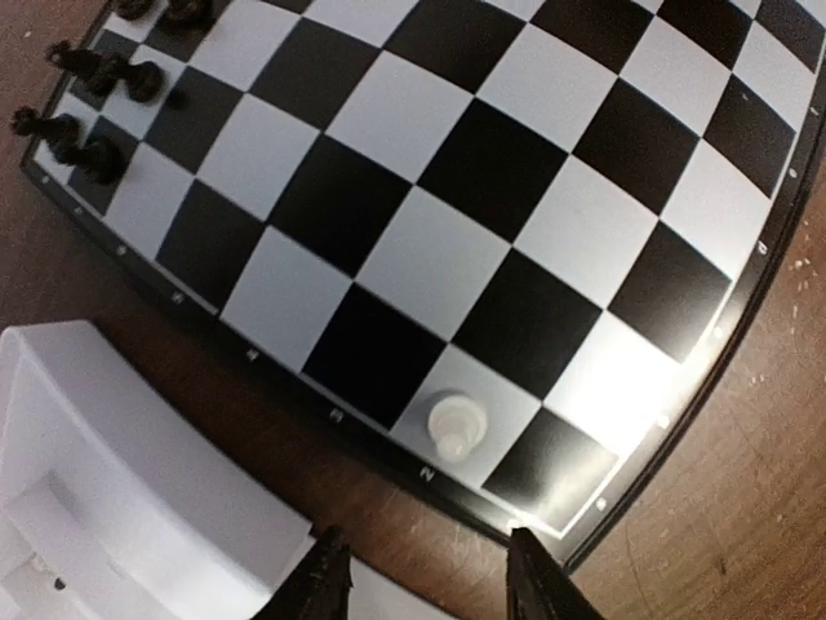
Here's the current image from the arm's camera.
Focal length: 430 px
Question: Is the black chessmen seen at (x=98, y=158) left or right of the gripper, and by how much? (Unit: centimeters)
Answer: It comes to 12 centimeters to the left.

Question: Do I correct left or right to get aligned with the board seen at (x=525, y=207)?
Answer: Right, I think.

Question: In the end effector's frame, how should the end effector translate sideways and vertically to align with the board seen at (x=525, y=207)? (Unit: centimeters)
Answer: Move 3 centimeters to the right and 7 centimeters up.

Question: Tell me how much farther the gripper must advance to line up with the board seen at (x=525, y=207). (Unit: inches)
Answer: Around 2 inches to go.

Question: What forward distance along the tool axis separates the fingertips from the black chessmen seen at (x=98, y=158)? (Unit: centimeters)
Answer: Around 7 centimeters to go.

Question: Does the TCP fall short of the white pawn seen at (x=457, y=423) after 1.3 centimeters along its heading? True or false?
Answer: True

